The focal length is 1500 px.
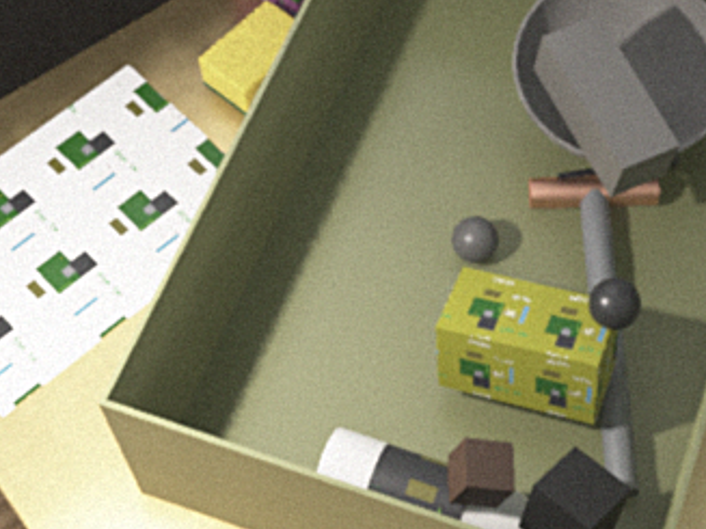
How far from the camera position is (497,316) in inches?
45.18

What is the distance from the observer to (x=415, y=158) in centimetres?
133.7

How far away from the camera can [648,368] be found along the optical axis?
122.2 centimetres

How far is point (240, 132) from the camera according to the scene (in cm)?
115.7

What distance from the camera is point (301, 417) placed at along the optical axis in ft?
3.993

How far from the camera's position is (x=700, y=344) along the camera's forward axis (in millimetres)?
1230

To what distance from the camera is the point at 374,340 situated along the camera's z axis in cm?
124.9

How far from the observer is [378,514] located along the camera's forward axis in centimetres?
102.8

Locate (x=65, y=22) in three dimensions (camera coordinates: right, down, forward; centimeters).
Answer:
(-32.6, -27.5, 172.5)
